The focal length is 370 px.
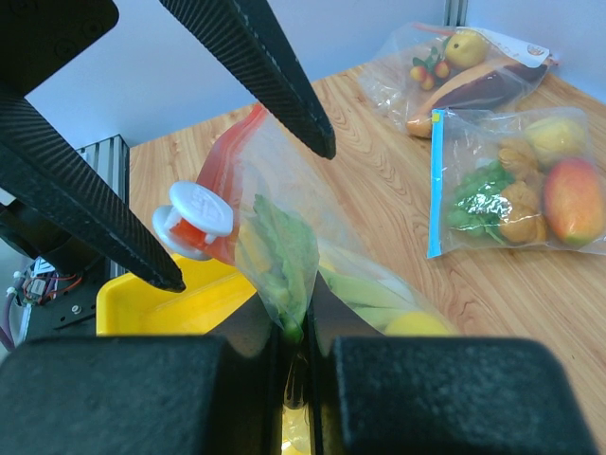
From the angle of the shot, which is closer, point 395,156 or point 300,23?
point 395,156

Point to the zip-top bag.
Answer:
[276,190]

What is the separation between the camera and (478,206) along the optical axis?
0.394m

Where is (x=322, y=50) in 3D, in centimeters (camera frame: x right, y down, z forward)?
(4.6, -34.4, 71.8)

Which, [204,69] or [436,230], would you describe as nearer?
[436,230]

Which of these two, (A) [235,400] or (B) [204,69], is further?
(B) [204,69]

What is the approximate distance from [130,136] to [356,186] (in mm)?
486

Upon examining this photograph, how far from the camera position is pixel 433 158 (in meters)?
0.461

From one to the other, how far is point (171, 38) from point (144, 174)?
24.0cm

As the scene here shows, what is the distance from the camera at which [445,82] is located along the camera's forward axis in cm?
57.6

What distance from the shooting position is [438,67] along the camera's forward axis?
58.8 cm

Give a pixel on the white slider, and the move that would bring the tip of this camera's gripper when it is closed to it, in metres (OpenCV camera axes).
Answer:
(194,218), offset (-0.018, -0.022, -0.082)

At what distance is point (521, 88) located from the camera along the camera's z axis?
0.508 m

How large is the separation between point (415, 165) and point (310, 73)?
351 mm

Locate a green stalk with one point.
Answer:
(282,254)

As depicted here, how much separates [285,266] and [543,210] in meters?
0.387

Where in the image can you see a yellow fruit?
(417, 327)

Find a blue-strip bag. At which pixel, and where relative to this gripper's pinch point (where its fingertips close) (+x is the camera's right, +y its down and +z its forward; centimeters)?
(511, 190), offset (22.9, -5.9, 24.0)

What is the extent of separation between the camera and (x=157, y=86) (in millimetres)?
675

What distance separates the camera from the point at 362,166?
53.3cm

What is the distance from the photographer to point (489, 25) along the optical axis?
2.271ft

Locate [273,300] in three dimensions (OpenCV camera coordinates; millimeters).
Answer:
(-6, 18, 89)
